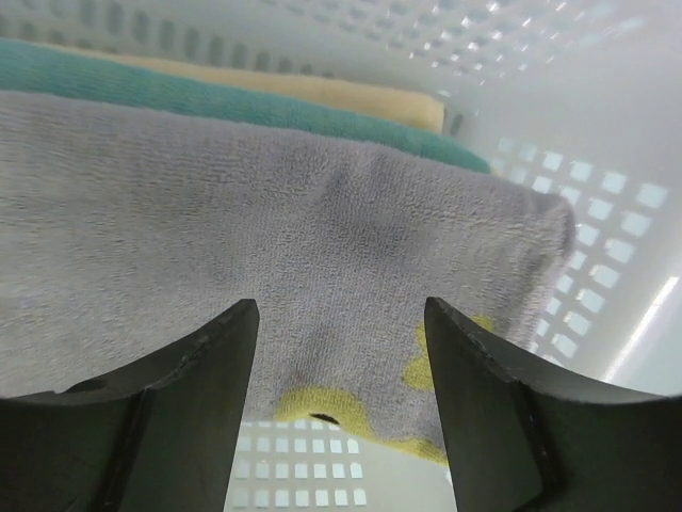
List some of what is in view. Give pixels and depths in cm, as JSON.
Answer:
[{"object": "grey towel", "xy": [266, 224], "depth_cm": 14.7}, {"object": "teal towel", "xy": [214, 101], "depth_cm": 14.4}, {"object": "pale yellow towel", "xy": [352, 101], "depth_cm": 17.3}]

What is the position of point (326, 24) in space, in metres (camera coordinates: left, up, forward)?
(0.008, 0.099, 0.174)

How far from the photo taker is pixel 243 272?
0.507 ft

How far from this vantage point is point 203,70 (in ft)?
0.529

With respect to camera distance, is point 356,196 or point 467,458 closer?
point 467,458

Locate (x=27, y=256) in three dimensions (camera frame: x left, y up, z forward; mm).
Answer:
(104, 1, 135)

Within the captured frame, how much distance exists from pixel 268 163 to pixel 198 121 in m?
0.025

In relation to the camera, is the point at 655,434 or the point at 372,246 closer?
the point at 655,434

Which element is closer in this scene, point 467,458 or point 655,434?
point 655,434

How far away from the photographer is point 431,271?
161mm

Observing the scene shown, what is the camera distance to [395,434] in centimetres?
18.8

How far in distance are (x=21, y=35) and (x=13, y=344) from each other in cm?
11.9

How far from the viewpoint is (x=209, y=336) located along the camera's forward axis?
0.104 metres

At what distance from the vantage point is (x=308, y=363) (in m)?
0.178

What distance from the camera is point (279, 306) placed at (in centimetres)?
16.3

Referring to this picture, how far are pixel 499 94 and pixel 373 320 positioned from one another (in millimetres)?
113

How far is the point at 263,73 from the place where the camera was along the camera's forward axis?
179 mm

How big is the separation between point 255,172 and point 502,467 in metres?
0.107
